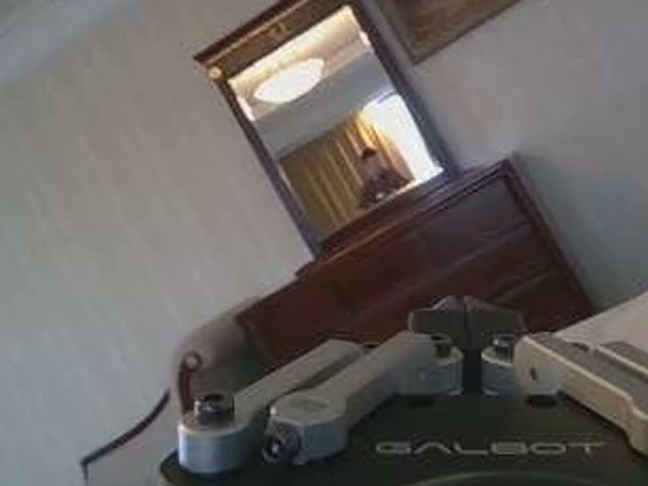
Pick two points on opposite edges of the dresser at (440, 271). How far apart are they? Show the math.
Physical span ~ 115.7 cm
Edges: (248, 332), (552, 237)
Apparent span = sqrt((552 - 248)**2 + (332 - 237)**2) = 318 px
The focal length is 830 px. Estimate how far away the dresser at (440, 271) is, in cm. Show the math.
Depth = focal length * physical span / apparent span = 830 * 115.7 / 318 = 302.0 cm
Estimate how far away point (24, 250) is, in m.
3.672
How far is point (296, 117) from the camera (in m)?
3.420
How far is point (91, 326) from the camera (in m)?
3.627
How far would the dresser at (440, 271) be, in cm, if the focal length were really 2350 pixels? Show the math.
Depth = focal length * physical span / apparent span = 2350 * 115.7 / 318 = 855.0 cm
